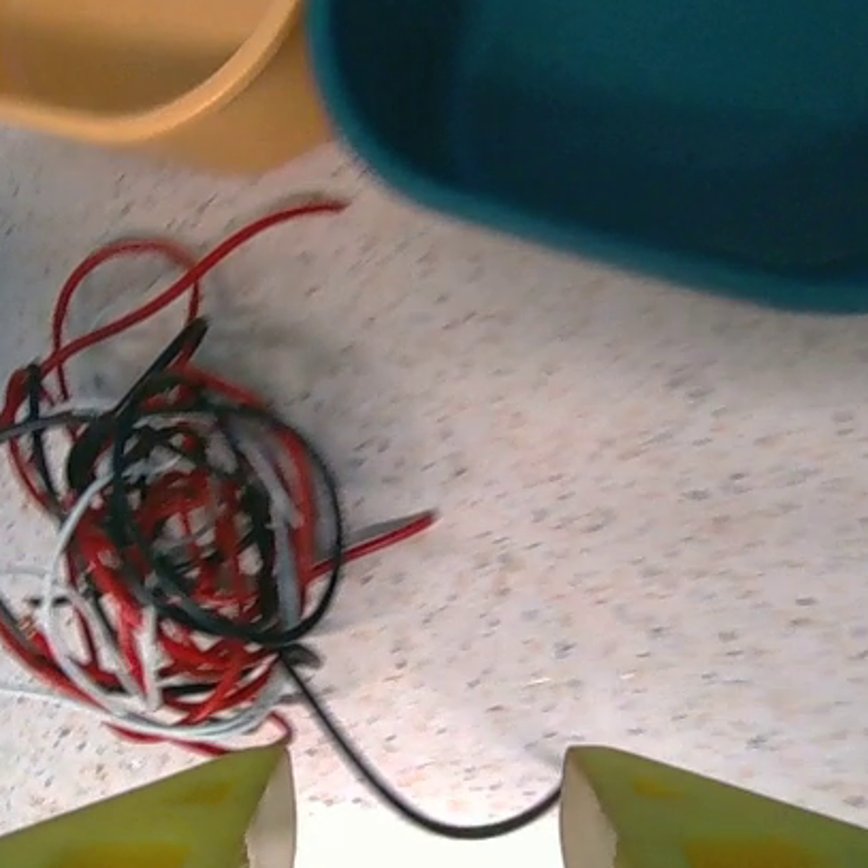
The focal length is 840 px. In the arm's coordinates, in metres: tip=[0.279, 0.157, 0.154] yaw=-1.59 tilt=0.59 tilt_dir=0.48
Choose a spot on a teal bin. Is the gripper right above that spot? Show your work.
Teal bin: at (811, 135)
Spot straight below the gripper: (583, 628)
Error right in the image: about 0.060 m
Error up in the image: about 0.127 m
Image right, in the arm's axes = (cos(yaw), sin(yaw)) = (cos(-1.59), sin(-1.59)) = (-0.019, -1.000)
Image up, in the arm's axes = (-sin(yaw), cos(yaw)) = (1.000, -0.019)
Move = error right * image right + error up * image up = 0.060 * (-0.019, -1.000) + 0.127 * (1.000, -0.019) = (0.126, -0.062) m
Target = tip + move = (0.279, 0.157) + (0.126, -0.062) = (0.405, 0.095) m
Length of the move = sqrt(0.126^2 + (-0.062)^2) = 0.140 m
Lined up (within 0.02 m)? 0.140 >= 0.02, so no
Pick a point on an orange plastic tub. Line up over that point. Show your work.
Orange plastic tub: at (178, 56)
Spot straight below the gripper: (583, 628)
Error right in the image: about -0.124 m
Error up in the image: about 0.180 m
Image right, in the arm's axes = (cos(yaw), sin(yaw)) = (cos(-1.59), sin(-1.59)) = (-0.019, -1.000)
Image up, in the arm's axes = (-sin(yaw), cos(yaw)) = (1.000, -0.019)
Move = error right * image right + error up * image up = -0.124 * (-0.019, -1.000) + 0.180 * (1.000, -0.019) = (0.182, 0.121) m
Target = tip + move = (0.279, 0.157) + (0.182, 0.121) = (0.461, 0.278) m
Length of the move = sqrt(0.182^2 + 0.121^2) = 0.219 m
Lined up already (within 0.02 m)? 0.219 >= 0.02, so no
